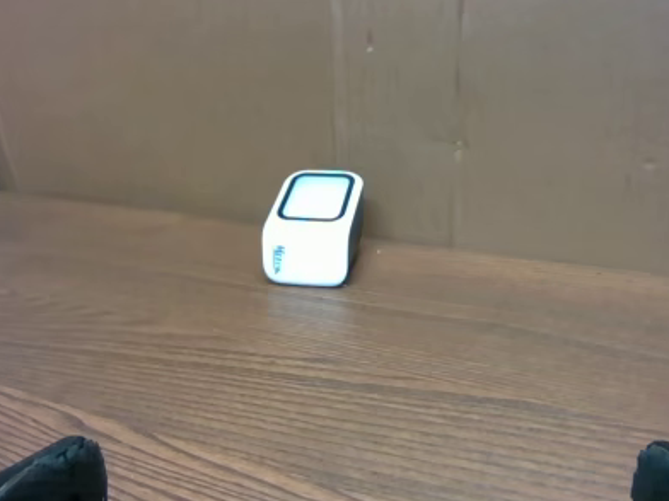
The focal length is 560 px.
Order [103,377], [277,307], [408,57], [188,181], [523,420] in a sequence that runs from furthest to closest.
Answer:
[188,181]
[408,57]
[277,307]
[103,377]
[523,420]

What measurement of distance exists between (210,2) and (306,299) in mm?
382

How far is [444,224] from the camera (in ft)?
2.11

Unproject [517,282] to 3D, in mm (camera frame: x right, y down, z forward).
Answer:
(189, 33, 558)

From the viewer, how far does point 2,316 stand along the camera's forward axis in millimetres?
549

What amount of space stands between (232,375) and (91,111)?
560mm

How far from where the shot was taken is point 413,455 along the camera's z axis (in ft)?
1.13

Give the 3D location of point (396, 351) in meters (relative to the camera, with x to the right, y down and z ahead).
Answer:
(0.052, 0.084, 0.455)

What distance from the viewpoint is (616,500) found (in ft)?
0.99

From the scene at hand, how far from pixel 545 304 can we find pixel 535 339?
67 millimetres

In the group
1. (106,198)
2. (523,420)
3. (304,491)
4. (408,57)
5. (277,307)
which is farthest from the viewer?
(106,198)

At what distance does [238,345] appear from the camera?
1.565ft

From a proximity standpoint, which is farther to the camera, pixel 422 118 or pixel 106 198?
pixel 106 198

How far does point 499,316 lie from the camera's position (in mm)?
498

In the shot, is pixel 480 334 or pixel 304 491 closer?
pixel 304 491

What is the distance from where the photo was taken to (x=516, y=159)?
580 mm

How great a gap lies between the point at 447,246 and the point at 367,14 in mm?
272

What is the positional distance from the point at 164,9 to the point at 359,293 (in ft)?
1.45

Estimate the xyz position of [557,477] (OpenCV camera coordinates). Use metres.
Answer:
(0.135, 0.138, 0.321)

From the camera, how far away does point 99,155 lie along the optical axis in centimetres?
85.4

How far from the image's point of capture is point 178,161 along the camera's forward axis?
2.588ft

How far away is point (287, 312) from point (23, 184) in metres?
0.67
